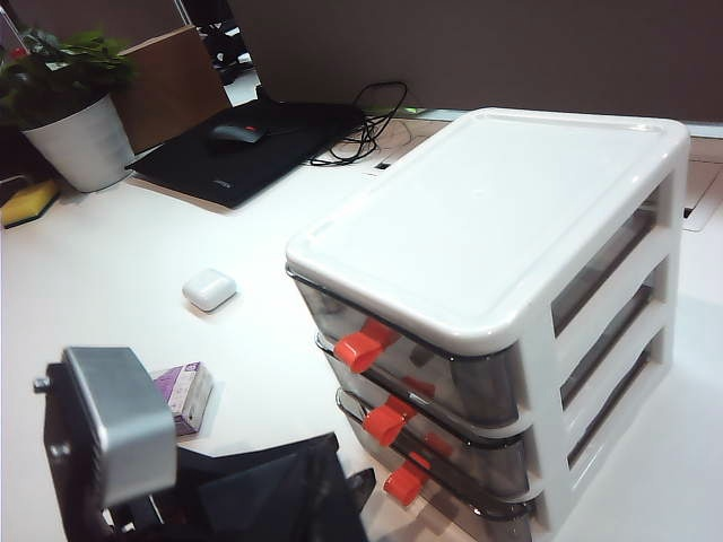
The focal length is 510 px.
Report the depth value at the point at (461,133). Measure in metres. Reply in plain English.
The camera is separated from the point at (461,133) by 0.307m.
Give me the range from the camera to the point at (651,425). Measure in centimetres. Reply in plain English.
The distance from the camera to the point at (651,425) is 29.9cm.
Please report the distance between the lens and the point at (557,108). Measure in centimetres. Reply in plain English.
Measured from the camera, the point at (557,108) is 59.3cm away.
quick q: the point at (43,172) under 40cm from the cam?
No.
